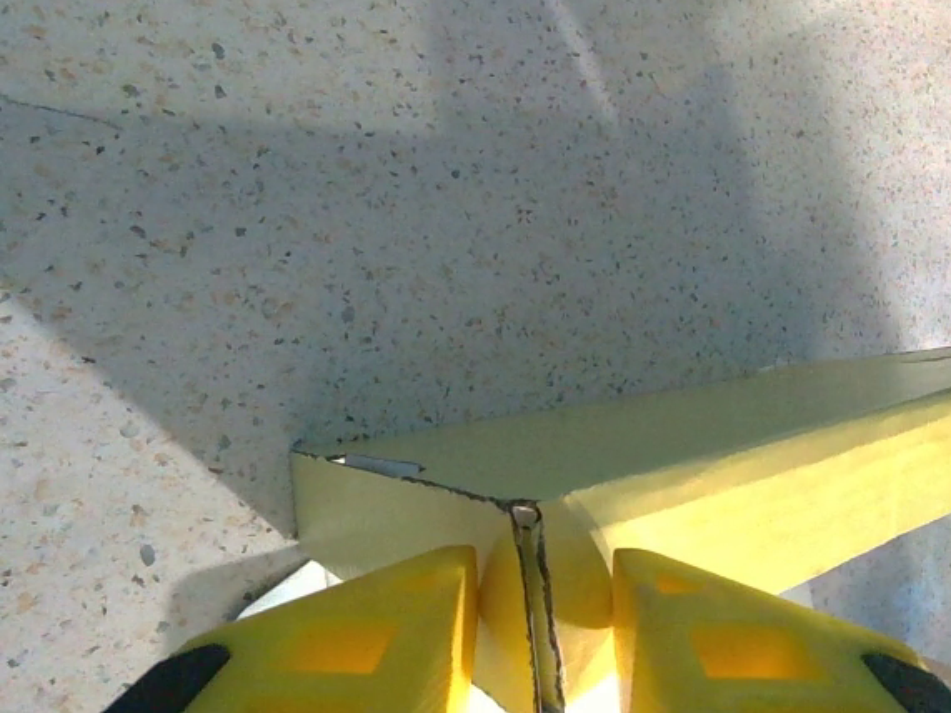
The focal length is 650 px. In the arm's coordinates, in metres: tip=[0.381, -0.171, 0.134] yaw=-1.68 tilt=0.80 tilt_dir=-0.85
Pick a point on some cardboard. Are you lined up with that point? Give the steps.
Cardboard: at (763, 478)
Going straight down, the gripper lands at: (541, 583)
Gap right in the image ≈ 0.041 m
Gap up in the image ≈ 0.013 m
Image right, in the arm's axes = (cos(yaw), sin(yaw)) = (cos(-1.68), sin(-1.68)) = (-0.109, -0.994)
Image up, in the arm's axes = (-sin(yaw), cos(yaw)) = (0.994, -0.109)
Move = gap right · image right + gap up · image up = 0.041 · (-0.109, -0.994) + 0.013 · (0.994, -0.109) = (0.008, -0.042) m
New position = tip + move = (0.381, -0.171) + (0.008, -0.042) = (0.389, -0.213) m
Length of the move = √(0.008² + (-0.042)²) = 0.043 m
Lined up (within 0.02 m)? 0.043 ≥ 0.02, so no
